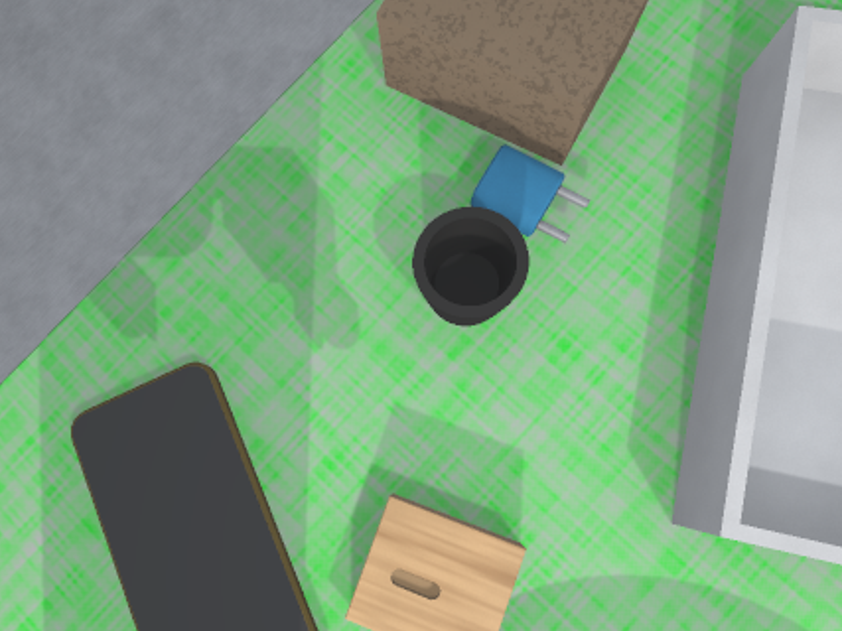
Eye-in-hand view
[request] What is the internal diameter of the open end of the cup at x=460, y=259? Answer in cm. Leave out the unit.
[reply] 4
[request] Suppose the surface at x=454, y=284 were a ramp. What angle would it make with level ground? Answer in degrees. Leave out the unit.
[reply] 0
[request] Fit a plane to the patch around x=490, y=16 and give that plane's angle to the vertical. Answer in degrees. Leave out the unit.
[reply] 90
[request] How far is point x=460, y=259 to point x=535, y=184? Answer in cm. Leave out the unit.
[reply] 5
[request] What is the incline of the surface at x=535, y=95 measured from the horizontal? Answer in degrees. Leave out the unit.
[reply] 89
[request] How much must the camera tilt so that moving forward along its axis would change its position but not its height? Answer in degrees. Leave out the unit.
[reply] 76
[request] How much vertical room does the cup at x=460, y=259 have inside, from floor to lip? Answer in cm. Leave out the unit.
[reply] 3
